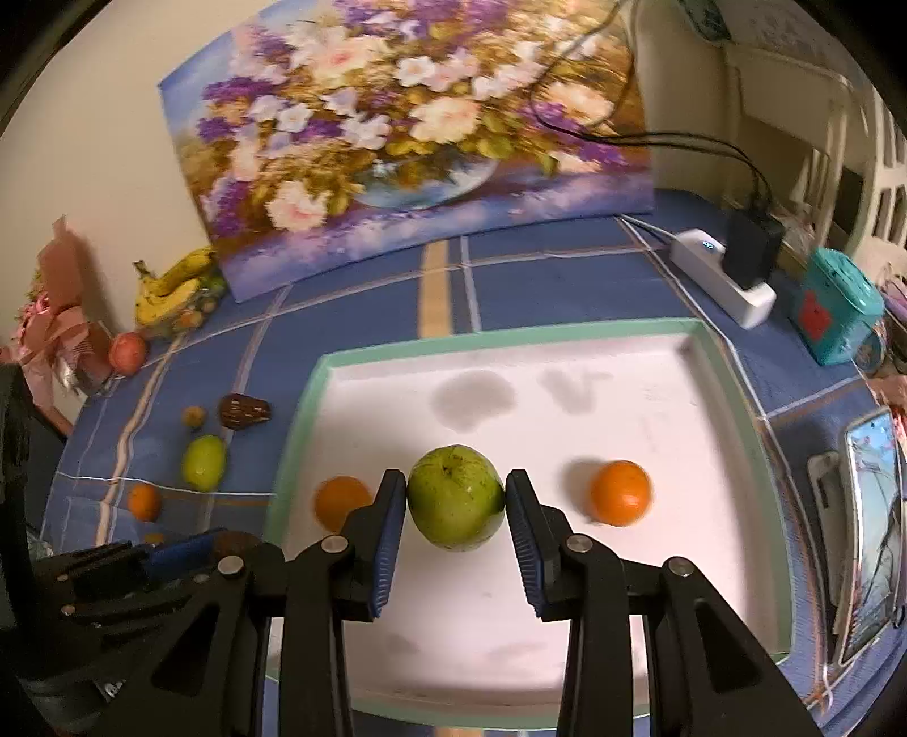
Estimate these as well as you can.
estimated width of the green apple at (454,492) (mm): 32
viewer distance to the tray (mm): 223
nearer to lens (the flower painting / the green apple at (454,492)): green apple
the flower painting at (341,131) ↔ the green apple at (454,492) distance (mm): 395
